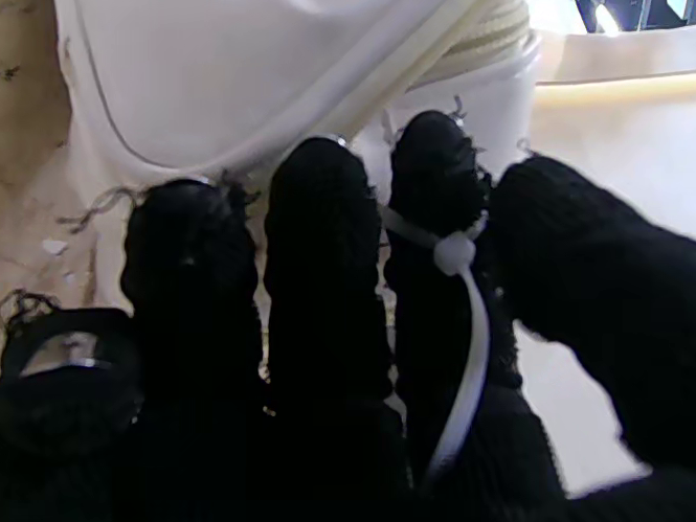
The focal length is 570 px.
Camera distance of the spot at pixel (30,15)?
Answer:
200 mm
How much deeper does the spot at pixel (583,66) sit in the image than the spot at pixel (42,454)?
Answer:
998 mm
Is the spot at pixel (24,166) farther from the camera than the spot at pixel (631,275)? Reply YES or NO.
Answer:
YES
